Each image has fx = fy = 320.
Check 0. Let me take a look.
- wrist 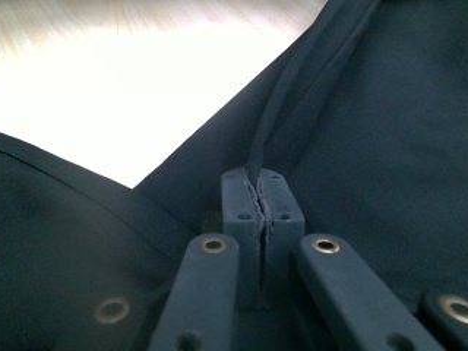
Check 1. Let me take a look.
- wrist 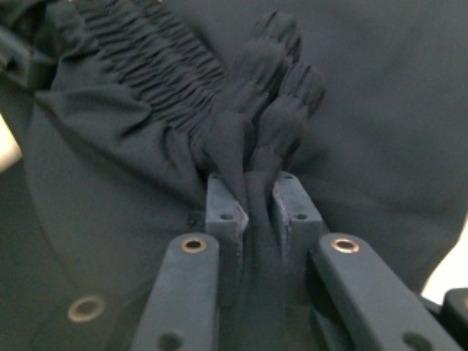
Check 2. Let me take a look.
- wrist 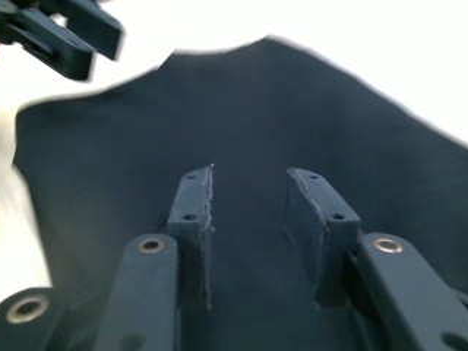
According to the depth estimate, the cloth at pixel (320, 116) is 0.27 m from the camera.
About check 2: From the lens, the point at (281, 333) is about 0.17 m away.
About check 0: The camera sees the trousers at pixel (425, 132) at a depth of 0.15 m.
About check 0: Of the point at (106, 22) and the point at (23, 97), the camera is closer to the point at (23, 97).
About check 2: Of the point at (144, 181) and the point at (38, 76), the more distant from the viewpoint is the point at (38, 76).
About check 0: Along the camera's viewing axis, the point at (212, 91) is 0.15 m out.
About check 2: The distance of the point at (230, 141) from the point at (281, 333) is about 0.15 m.
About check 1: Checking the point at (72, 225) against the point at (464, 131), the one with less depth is the point at (72, 225).
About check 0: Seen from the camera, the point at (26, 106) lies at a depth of 0.14 m.
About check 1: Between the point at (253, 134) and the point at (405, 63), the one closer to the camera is the point at (253, 134).
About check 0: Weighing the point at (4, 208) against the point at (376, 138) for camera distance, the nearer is the point at (4, 208).
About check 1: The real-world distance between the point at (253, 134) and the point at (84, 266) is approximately 0.11 m.
